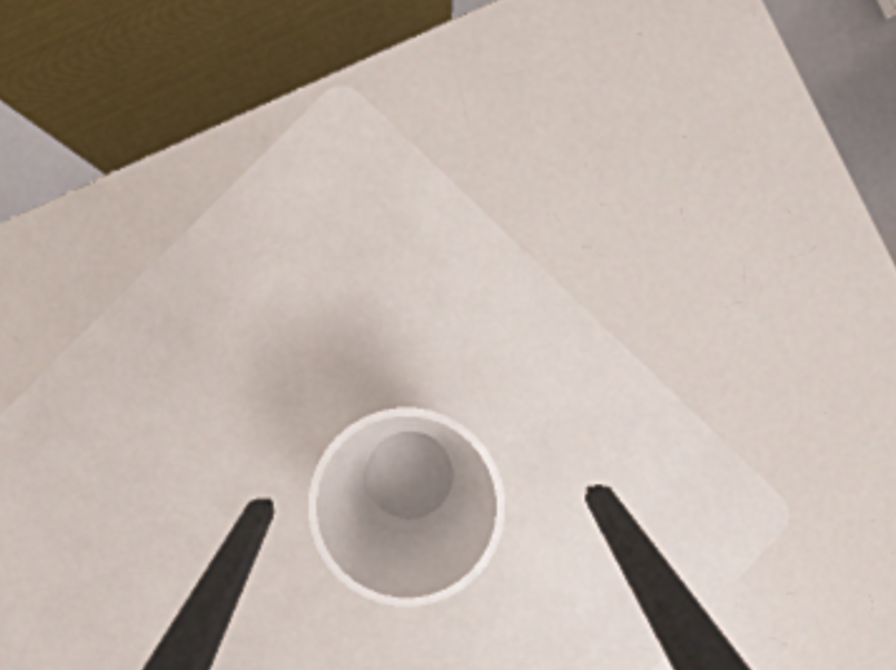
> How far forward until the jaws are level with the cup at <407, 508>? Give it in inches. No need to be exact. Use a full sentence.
Projected onto the approach axis, the distance from the fingertips to the cup at <407, 508> comes to 4 inches.
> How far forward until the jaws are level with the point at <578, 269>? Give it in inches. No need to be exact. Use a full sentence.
Projected onto the approach axis, the distance from the fingertips to the point at <578, 269> comes to 6 inches.
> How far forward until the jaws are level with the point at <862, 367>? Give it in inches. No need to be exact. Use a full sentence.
Projected onto the approach axis, the distance from the fingertips to the point at <862, 367> comes to 5 inches.
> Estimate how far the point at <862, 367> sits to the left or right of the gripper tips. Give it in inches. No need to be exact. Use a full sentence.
For the fingers to line up with the point at <862, 367>, the hand should shift 9 inches right.
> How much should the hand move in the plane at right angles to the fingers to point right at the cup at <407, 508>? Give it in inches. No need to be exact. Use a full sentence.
To aim the arm at the cup at <407, 508>, jog it 0 inches left and 3 inches down.
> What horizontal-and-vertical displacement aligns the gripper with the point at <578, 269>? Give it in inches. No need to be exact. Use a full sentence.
In its own frame, the gripper should go toward the point at <578, 269> by 3 inches right and 2 inches up.
